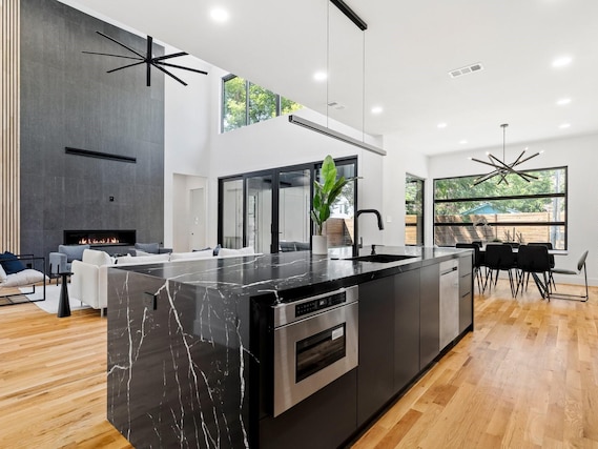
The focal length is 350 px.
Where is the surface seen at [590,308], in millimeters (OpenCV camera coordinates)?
(3889, 1126, 4852)

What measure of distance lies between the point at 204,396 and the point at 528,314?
14.9 feet

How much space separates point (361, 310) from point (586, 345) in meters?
2.91

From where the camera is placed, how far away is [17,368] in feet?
8.54

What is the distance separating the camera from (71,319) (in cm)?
402

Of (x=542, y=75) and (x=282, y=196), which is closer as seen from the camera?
(x=542, y=75)

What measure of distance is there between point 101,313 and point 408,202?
616 centimetres

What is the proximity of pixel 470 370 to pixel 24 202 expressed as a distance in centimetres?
769

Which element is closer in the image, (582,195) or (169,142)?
(582,195)

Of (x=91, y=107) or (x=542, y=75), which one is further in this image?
(x=91, y=107)

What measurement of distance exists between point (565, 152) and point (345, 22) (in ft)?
19.4

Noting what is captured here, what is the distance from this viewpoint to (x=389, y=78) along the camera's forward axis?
4.07m

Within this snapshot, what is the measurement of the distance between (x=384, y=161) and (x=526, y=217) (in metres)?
3.34

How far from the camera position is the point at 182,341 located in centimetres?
142

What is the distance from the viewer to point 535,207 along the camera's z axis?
7126 millimetres

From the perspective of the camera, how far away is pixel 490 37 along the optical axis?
3189mm

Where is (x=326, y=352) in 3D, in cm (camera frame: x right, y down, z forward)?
(12, 55, 151)

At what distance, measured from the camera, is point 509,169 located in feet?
20.1

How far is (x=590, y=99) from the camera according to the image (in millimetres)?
4679

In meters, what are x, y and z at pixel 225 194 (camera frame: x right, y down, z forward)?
(-1.98, -0.82, 9.34)

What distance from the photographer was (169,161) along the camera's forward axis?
877 cm

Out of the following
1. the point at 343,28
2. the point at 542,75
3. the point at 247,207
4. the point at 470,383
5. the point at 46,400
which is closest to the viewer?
the point at 46,400

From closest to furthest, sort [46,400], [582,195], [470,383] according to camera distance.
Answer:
[46,400] → [470,383] → [582,195]
